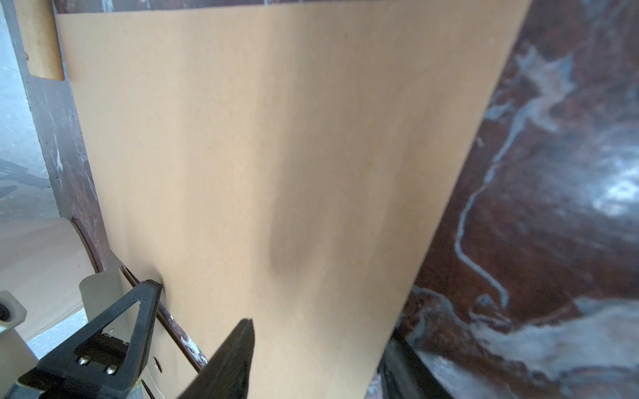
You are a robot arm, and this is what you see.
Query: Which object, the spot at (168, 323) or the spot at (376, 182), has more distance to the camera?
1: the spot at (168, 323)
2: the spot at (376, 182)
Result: 1
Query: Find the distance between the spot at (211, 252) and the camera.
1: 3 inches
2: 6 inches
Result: 2
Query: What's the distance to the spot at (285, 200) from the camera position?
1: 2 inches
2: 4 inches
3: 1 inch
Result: 2
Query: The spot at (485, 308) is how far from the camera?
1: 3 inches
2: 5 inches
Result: 1
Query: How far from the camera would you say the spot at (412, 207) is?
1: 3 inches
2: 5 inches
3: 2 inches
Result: 1
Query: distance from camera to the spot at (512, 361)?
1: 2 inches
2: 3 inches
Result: 2
